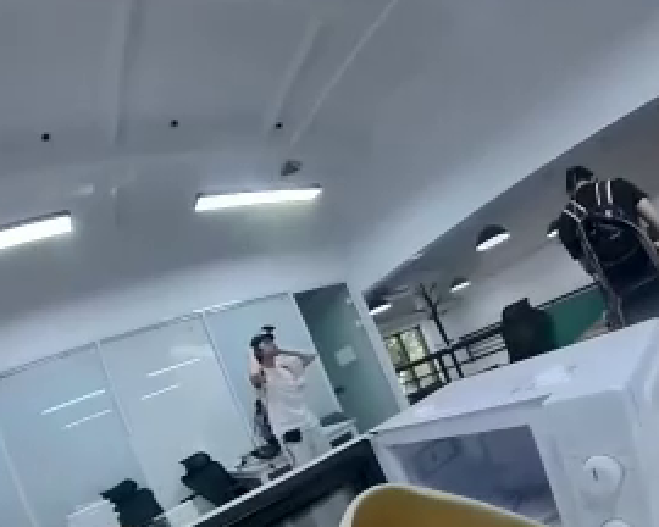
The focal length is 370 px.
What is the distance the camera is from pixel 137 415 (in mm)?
3050

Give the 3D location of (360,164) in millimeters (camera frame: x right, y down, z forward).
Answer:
(375, -1255, 4860)

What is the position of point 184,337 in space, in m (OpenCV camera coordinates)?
(-1.522, 0.713, 3.699)

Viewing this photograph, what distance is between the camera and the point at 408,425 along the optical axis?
0.50 meters

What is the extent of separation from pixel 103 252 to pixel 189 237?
0.96 meters

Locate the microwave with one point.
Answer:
[560, 457]

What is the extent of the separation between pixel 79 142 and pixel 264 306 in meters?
2.51

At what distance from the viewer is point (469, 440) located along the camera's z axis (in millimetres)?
686

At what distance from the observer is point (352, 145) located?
15.138 feet

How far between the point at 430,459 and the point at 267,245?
4.34m

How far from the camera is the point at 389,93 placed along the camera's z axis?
409.8 centimetres

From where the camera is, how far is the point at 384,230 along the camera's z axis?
15.353 ft

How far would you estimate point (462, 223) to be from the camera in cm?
386.5

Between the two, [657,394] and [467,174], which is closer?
[657,394]

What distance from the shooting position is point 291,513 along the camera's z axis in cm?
48.4

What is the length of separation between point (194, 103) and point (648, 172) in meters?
5.00

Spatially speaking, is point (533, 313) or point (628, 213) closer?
point (628, 213)

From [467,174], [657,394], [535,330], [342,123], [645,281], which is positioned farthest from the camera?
[342,123]
